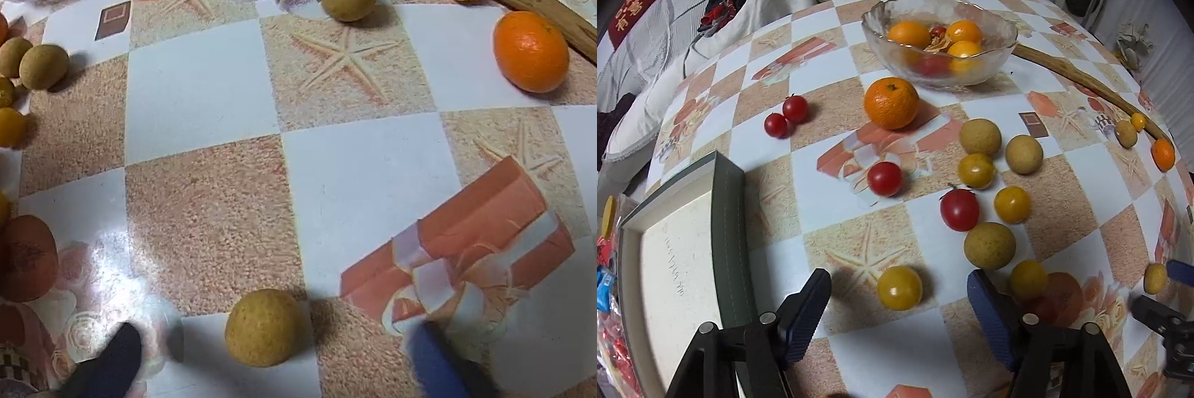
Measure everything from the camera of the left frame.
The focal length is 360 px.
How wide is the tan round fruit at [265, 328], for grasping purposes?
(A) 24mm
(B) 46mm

(A) 24mm

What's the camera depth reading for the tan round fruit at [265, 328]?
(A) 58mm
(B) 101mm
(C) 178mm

(B) 101mm

